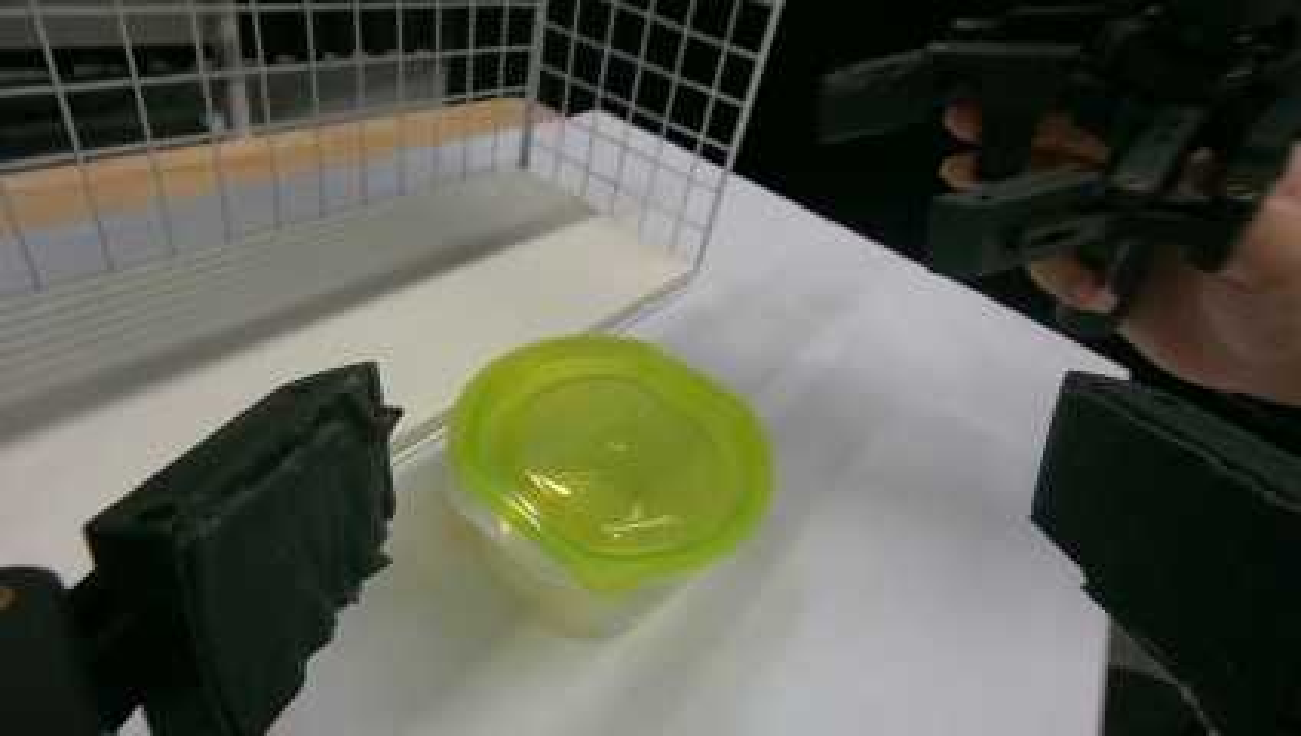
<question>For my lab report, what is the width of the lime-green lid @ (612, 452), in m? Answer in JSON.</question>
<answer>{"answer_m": 0.100}</answer>
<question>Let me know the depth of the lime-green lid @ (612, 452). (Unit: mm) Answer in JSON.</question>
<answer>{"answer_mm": 220}</answer>
